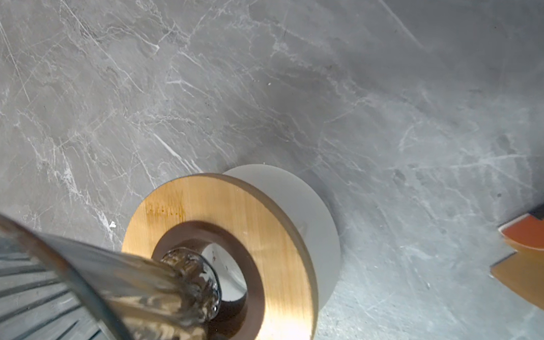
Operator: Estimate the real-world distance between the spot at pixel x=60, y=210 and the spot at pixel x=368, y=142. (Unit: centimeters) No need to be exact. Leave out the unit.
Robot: 29
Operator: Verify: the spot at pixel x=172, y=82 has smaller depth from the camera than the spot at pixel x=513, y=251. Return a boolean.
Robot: false
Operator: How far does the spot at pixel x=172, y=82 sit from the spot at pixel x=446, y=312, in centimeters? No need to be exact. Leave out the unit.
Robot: 23
